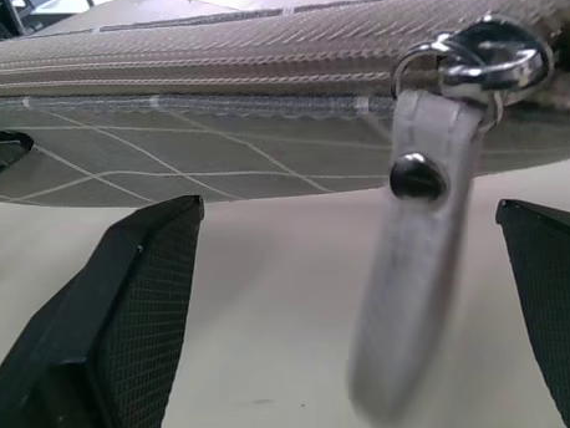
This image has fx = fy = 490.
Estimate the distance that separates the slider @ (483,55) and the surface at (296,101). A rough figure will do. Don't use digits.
three centimetres
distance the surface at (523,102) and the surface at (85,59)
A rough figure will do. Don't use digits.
eight centimetres
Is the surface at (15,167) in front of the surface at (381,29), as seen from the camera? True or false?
false
